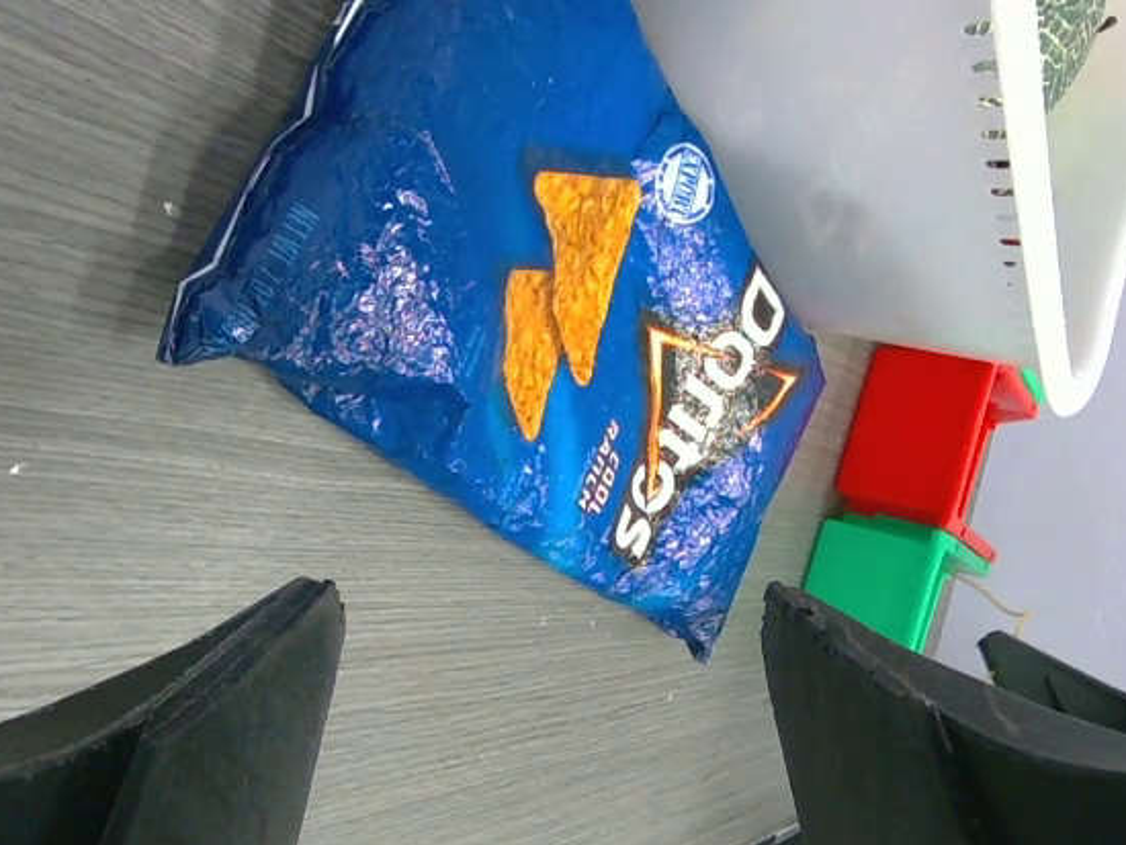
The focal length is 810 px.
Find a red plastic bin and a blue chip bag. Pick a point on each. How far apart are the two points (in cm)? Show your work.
Red plastic bin: pixel (930, 410), depth: about 49.4 cm
Blue chip bag: pixel (486, 256), depth: about 22.6 cm
Gap across the image: about 24.8 cm
Depth gap = 49.4 - 22.6 = 26.8 cm
Straight-line distance = sqrt(gap across the image^2 + depth gap^2) = sqrt(24.8^2 + 26.8^2) = 36.5 cm
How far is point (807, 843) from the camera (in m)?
0.120
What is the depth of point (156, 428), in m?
0.207
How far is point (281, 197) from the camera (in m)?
0.192
